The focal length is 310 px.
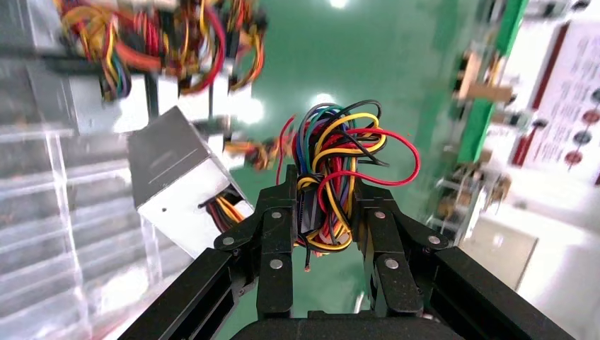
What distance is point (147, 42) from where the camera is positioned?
1.091ft

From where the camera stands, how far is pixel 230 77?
1.579 feet

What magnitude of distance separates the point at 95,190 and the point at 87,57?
25.2 cm

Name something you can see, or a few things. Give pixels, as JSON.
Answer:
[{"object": "box", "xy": [177, 184]}]

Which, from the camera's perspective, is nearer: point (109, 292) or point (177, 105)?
point (177, 105)

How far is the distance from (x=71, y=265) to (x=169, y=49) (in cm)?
40.5

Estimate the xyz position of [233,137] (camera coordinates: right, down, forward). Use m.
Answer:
(-0.117, -0.061, 0.521)

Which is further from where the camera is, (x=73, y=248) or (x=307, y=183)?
(x=73, y=248)

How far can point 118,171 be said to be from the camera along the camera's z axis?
51.9cm

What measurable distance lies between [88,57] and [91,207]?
0.906 feet

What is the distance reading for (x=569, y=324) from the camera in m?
5.968

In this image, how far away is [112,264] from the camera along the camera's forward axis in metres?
0.561

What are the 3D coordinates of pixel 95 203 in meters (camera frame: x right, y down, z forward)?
(-0.343, 0.050, 0.506)

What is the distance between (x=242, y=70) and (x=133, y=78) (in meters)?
0.176

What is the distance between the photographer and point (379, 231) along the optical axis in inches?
3.99

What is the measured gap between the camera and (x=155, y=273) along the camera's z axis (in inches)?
24.89

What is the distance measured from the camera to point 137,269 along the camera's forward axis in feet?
1.986

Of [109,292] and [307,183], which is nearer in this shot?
[307,183]
